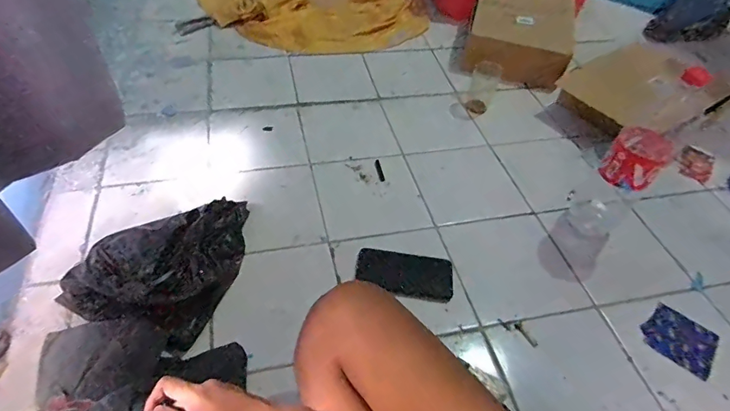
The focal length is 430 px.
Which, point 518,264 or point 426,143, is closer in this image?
point 518,264

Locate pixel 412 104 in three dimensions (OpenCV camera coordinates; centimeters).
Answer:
(11.6, -24.7, 106.3)

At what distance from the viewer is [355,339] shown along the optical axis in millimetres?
455

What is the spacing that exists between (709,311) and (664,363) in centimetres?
15.0

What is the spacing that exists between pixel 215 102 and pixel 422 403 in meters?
0.826

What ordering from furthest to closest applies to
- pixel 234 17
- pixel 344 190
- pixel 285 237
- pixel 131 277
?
pixel 234 17
pixel 344 190
pixel 285 237
pixel 131 277

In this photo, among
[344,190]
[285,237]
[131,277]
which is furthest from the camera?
[344,190]

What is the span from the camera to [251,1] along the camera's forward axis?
4.118 ft

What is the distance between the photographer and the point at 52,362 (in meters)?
0.564

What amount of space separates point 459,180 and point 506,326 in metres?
0.315

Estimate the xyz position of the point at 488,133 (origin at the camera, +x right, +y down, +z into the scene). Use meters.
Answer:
(0.314, -0.184, 1.119)

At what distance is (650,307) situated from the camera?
747mm

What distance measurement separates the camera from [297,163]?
887 mm

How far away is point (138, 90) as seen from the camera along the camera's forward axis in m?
0.992

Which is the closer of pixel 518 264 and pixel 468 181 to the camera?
pixel 518 264

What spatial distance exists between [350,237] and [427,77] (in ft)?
1.817

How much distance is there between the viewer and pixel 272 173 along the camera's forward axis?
858mm

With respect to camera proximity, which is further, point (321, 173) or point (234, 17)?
point (234, 17)

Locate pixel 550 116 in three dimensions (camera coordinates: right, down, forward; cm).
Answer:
(45.3, -21.7, 108.1)

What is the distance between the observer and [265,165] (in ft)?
2.858

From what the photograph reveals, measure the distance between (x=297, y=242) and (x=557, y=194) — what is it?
527mm

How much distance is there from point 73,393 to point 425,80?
0.972 metres

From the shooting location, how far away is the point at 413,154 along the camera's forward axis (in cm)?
94.3
